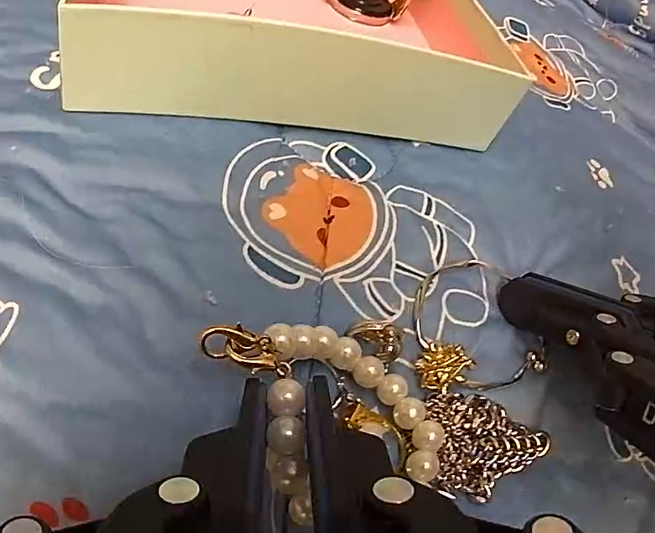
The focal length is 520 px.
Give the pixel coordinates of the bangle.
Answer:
(446,274)

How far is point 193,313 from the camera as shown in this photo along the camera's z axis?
0.147m

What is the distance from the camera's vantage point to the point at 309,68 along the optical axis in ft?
0.609

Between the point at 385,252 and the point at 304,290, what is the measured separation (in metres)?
0.038

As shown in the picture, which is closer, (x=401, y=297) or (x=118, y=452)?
(x=118, y=452)

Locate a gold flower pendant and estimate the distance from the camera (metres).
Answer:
(446, 366), 0.165 metres

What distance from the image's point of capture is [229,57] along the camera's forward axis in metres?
0.174

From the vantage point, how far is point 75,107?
0.177 m

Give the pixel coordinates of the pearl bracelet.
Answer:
[379,366]

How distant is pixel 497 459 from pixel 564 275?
96 mm

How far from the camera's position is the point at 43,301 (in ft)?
0.429

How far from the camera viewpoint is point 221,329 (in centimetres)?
14.2

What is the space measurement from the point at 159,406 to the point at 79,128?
4.43 inches

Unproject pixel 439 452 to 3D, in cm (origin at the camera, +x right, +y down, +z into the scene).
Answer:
(3.4, 5.6, 14.6)

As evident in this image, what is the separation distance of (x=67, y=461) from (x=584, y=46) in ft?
1.357

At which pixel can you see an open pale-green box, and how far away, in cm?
(275, 90), 19.2 cm

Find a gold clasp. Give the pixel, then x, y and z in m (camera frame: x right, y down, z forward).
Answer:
[237, 345], at (-0.025, 0.022, 0.140)

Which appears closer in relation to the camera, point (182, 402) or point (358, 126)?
point (182, 402)

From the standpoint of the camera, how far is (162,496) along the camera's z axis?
2.97 inches

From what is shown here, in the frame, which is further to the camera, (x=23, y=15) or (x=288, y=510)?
(x=23, y=15)

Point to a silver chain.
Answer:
(497,442)

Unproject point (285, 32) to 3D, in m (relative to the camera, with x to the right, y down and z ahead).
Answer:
(-0.014, -0.083, 0.169)

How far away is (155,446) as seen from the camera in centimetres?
12.0
